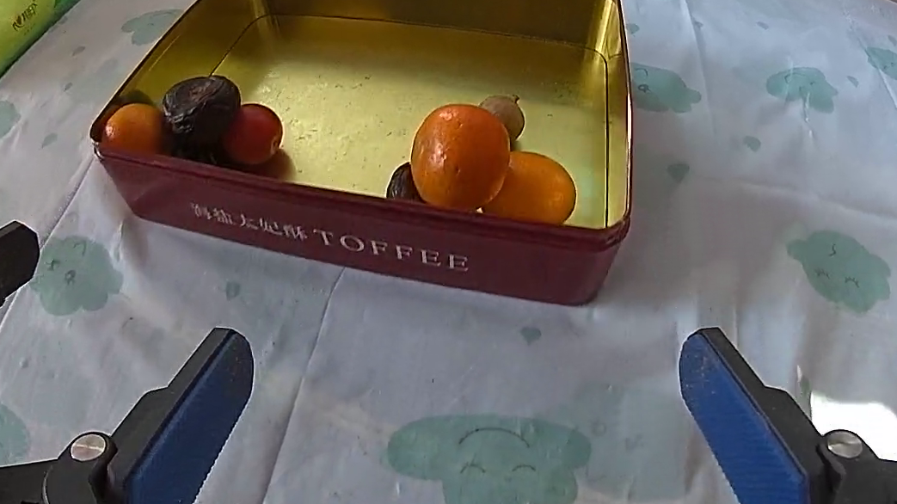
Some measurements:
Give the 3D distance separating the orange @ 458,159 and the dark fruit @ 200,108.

Roughly 12.0 centimetres

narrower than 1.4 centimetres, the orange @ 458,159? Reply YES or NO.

NO

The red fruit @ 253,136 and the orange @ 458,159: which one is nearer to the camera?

The orange

